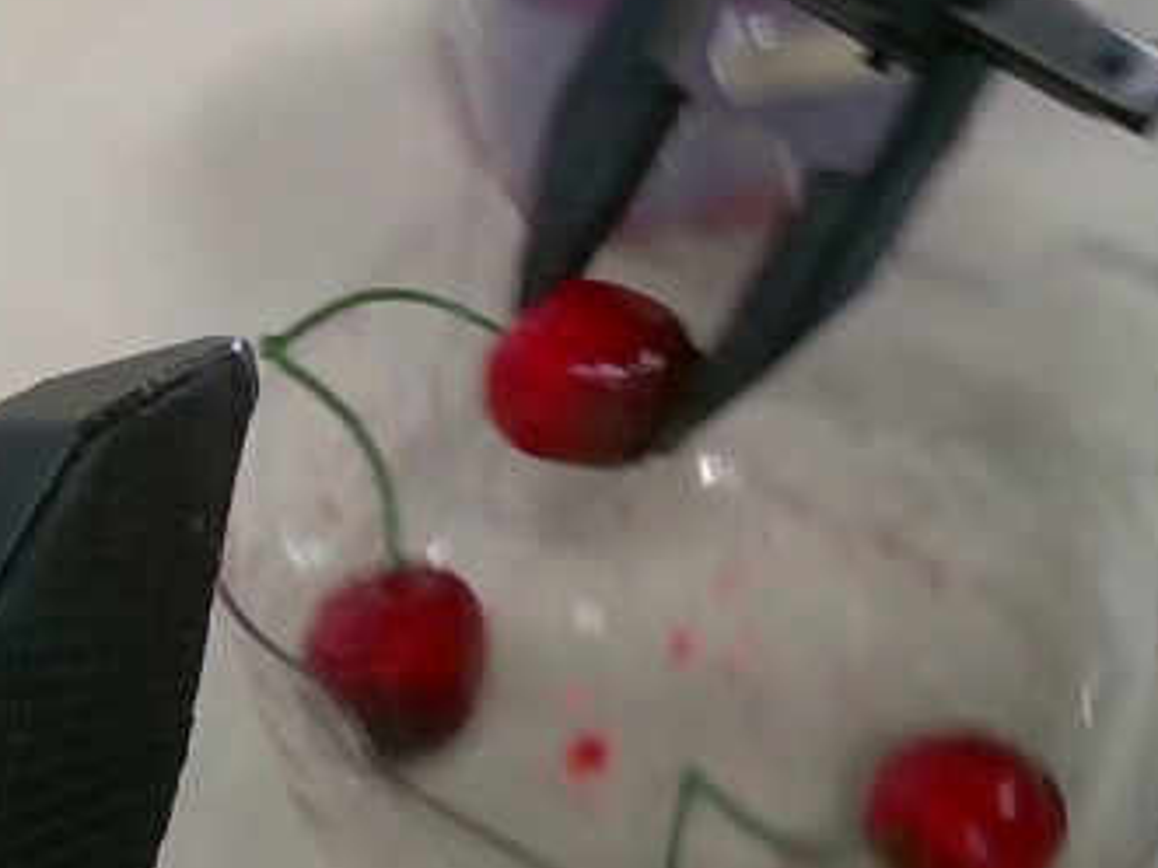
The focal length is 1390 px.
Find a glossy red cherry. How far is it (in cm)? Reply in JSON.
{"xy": [963, 813], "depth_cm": 22.9}
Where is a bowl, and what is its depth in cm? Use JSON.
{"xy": [949, 526], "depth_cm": 30.4}
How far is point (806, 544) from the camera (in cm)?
30.0
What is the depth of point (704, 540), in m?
0.30
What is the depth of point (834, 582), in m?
0.29
